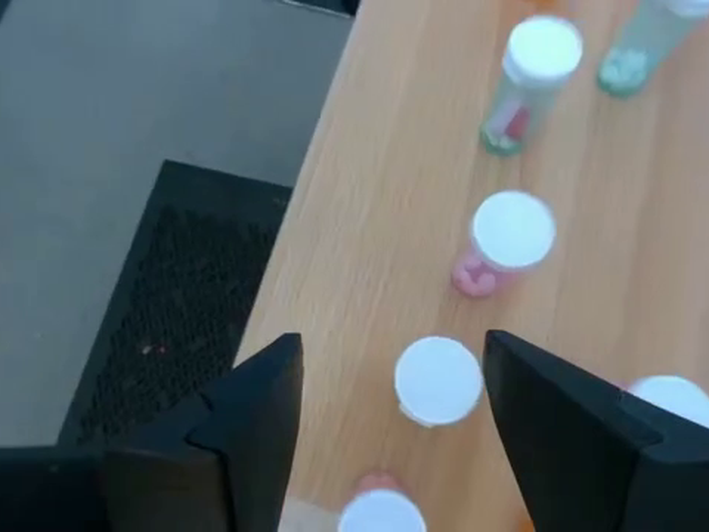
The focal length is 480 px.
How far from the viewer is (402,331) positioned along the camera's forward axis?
0.209 metres

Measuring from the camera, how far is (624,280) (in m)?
0.211

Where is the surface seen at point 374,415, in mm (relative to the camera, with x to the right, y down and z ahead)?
(8, 63, 200)

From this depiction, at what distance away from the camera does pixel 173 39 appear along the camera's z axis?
143.3 centimetres

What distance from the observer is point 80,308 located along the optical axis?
1224 millimetres

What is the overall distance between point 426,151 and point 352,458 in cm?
14.3

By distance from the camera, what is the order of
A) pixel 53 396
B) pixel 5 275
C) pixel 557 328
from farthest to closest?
1. pixel 5 275
2. pixel 53 396
3. pixel 557 328

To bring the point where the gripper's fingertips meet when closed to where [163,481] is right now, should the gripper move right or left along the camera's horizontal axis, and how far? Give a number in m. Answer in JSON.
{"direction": "left", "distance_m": 0.027}

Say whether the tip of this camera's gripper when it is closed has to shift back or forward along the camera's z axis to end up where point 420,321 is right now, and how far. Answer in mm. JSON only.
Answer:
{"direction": "forward", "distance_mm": 101}

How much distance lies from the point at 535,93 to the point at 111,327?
2.005ft

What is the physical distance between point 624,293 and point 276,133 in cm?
123.7

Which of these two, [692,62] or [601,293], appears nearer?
[601,293]

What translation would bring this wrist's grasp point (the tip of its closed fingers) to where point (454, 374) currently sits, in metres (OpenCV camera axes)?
(0.021, 0.013, 0.036)

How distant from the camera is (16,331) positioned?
1215 millimetres

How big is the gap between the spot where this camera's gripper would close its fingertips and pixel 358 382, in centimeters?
10.0

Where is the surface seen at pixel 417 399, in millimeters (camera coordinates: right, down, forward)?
(19, 40, 143)

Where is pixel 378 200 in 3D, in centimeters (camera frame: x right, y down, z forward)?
(1.1, -3.1, 22.5)

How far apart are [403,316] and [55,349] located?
1273 mm

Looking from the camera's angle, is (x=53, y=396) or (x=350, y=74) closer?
(x=350, y=74)

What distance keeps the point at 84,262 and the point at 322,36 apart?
92.8cm

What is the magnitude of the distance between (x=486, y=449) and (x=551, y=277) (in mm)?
80

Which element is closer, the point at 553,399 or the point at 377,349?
the point at 553,399

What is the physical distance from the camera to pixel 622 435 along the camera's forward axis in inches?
2.40

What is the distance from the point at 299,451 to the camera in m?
0.197

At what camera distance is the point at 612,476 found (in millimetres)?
62

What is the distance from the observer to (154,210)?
0.670 metres

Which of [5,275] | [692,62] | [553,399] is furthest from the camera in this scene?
[5,275]
